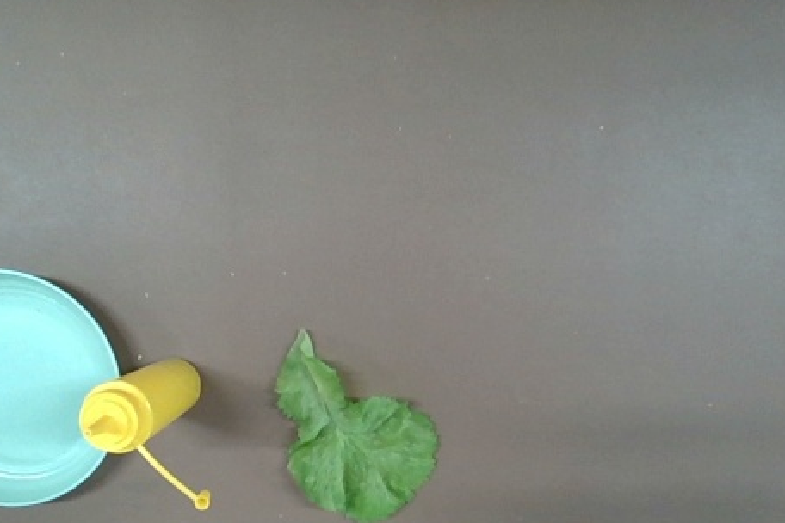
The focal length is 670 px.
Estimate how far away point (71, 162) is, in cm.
54.2
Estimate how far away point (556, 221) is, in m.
0.534
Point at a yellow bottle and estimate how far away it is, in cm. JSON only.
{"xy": [128, 410], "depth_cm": 41.5}
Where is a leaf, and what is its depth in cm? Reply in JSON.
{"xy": [360, 461], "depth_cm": 55.8}
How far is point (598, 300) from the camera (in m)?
0.542
